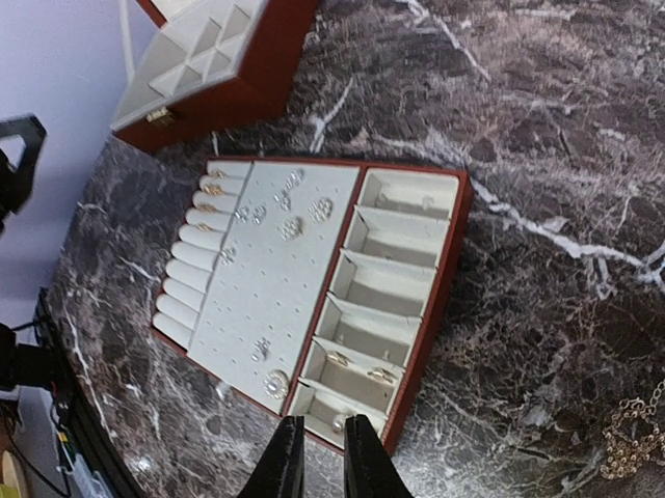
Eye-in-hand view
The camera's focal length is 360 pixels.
**Compute the depth difference, point (117, 123) minus point (398, 295). Reply in plain English.**
Point (117, 123) is farther from the camera than point (398, 295) by 0.156m.

**Which of point (426, 31) and point (82, 66) is at the greater distance from the camera? Reply in plain English.**
Measured from the camera, the farther of point (426, 31) and point (82, 66) is point (82, 66).

**Can you tell me which is farther away, point (261, 393) or point (211, 142)? Reply in plain English.**
Given point (261, 393) and point (211, 142), the farther one from the lens is point (211, 142).

**From where this photo was taken, how far away is point (110, 277)? Reply in plain English.**
The camera is separated from point (110, 277) by 0.372m.

**Based on this photo, what's the distance between point (110, 277) and point (426, 31)? Reply in plain English.**
A string stretched from point (110, 277) to point (426, 31) would measure 0.414m.

